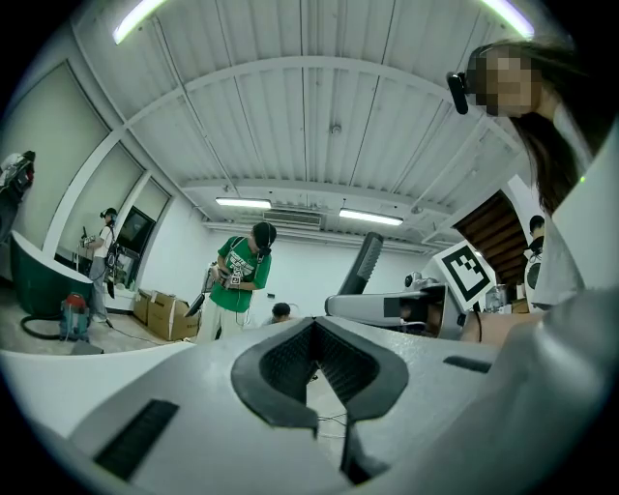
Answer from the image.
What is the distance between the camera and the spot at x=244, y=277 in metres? roughly 1.23m
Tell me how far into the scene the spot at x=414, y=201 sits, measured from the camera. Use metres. roughly 2.23m
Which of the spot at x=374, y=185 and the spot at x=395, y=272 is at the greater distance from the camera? the spot at x=395, y=272
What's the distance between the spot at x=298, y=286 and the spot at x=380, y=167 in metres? roughly 2.87m
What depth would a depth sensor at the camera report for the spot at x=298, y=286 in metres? roughly 3.31m
